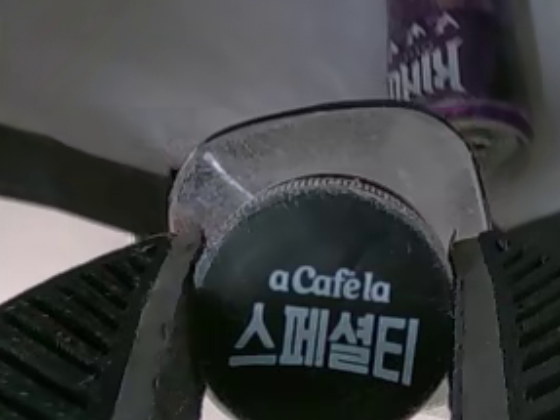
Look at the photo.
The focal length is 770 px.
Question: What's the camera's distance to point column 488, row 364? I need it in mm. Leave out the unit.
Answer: 85

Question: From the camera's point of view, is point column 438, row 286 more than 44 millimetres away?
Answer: Yes.

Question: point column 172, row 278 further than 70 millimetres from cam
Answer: Yes.

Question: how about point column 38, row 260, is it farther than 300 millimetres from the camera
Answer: Yes.

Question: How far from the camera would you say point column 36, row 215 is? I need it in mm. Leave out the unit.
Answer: 401

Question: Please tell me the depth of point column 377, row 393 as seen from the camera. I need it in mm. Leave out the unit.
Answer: 104

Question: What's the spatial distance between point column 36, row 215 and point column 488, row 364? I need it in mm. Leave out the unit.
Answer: 348

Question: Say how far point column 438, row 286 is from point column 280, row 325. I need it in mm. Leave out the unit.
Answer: 22

